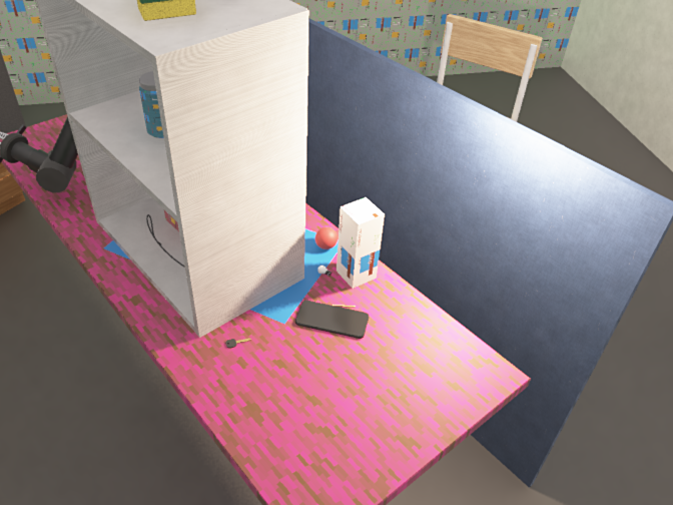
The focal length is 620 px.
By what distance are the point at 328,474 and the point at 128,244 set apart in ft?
2.491

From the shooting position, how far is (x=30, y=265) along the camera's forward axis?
2.664 meters

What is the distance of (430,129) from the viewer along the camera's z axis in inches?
66.51

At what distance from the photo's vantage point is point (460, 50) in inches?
109.91

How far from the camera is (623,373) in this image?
239.1 centimetres

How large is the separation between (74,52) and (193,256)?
532 mm

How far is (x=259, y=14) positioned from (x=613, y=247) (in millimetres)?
921

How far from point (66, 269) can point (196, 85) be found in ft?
6.463

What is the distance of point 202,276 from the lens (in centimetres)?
121.9

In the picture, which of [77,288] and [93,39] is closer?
[93,39]

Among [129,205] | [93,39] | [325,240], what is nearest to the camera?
[93,39]

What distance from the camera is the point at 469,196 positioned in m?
1.683

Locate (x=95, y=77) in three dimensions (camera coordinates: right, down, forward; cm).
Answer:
(-53.6, -39.0, 135.6)

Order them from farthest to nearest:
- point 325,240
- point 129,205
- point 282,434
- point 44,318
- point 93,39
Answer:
point 44,318
point 129,205
point 325,240
point 93,39
point 282,434

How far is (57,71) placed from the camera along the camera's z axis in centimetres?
129.2

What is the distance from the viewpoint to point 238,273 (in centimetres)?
129.1

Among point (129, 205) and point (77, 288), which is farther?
point (77, 288)

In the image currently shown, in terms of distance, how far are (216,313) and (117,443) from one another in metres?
1.025

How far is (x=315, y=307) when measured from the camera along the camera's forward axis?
4.564 ft

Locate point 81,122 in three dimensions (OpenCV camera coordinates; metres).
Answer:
(-0.558, -0.284, 1.331)

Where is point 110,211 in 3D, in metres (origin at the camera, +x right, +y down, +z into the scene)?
(-0.584, -0.105, 1.577)

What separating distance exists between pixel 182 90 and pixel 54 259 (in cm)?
203.6

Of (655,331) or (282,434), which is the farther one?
(655,331)
